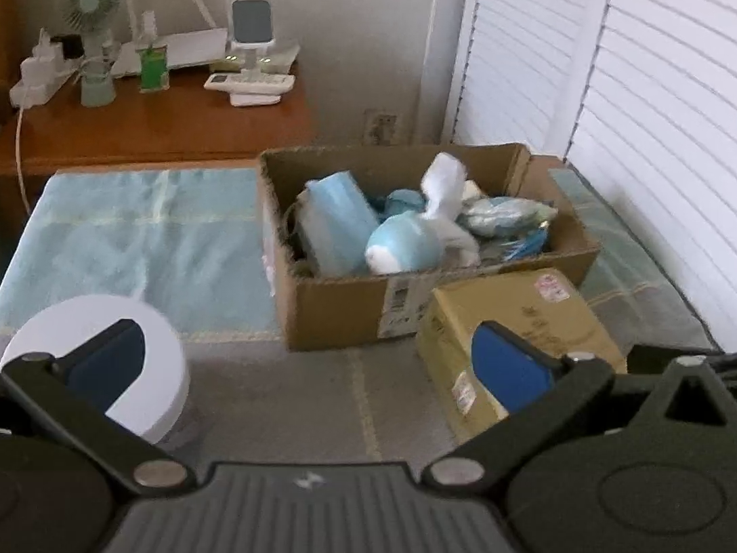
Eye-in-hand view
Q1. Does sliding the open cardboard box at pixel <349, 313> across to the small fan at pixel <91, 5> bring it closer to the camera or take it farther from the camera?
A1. Farther

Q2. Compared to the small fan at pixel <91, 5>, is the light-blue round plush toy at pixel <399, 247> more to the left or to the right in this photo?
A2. Right

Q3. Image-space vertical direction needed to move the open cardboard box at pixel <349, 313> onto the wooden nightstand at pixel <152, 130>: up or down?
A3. Up

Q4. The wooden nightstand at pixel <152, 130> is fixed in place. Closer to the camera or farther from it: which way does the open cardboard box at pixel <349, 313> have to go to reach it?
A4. Farther

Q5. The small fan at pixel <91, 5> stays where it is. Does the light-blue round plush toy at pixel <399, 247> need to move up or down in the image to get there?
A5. Up

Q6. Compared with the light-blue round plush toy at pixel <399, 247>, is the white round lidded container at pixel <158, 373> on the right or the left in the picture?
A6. Left

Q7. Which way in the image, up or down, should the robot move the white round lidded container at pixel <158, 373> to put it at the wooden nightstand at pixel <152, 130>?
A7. Up

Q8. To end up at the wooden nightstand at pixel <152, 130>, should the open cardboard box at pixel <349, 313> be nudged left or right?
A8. Left

